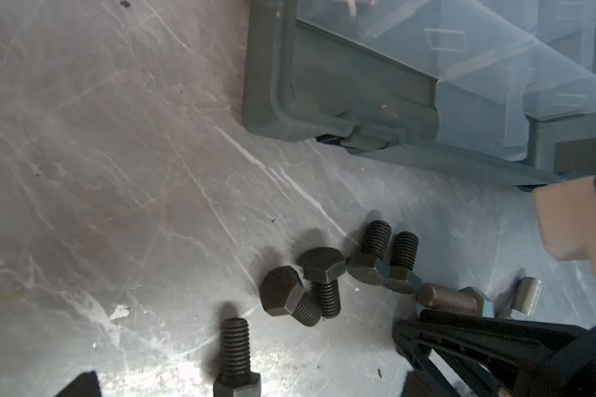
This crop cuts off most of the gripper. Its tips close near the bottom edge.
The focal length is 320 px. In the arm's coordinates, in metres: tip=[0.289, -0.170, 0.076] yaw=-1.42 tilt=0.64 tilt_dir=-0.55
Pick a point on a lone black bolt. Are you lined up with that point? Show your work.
Lone black bolt: at (236, 362)
Going straight down, the gripper lands at: (190, 325)
Gap right in the image ≈ 0.018 m
Gap up in the image ≈ -0.016 m
Image right, in the arm's axes = (cos(yaw), sin(yaw)) = (cos(-1.42), sin(-1.42)) = (0.150, -0.989)
Image up, in the arm's axes = (-sin(yaw), cos(yaw)) = (0.989, 0.150)
Move = gap right * image right + gap up * image up = 0.018 * (0.150, -0.989) + (-0.016) * (0.989, 0.150) = (-0.013, -0.020) m
Target = tip + move = (0.289, -0.170) + (-0.013, -0.020) = (0.276, -0.190) m
Length of the move = sqrt((-0.013)^2 + (-0.020)^2) = 0.024 m
Lined up (within 0.02 m)? 0.024 >= 0.02, so no
